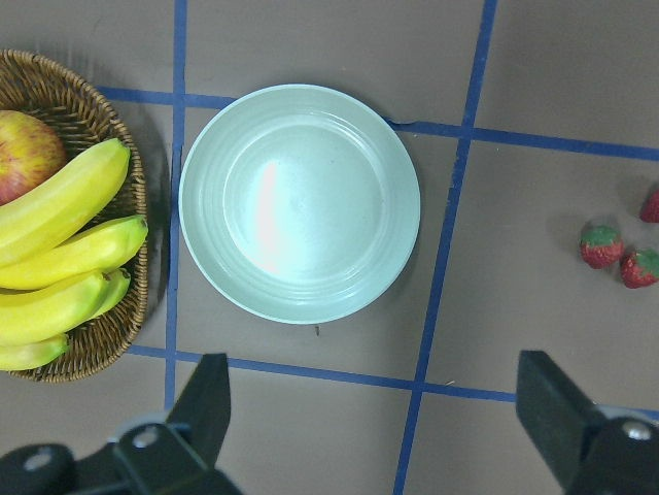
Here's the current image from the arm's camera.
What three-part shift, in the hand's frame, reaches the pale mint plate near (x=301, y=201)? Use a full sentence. Relative to the jaws and in their own frame, the pale mint plate is 48 millimetres left, 23 millimetres up and 261 millimetres forward.
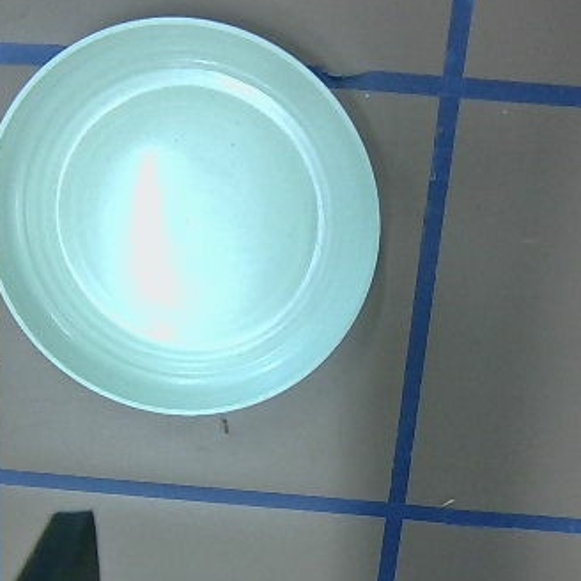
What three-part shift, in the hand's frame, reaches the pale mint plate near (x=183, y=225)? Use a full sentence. Relative to the jaws and in their own frame, the pale mint plate is 70 millimetres left, 33 millimetres up and 281 millimetres forward.
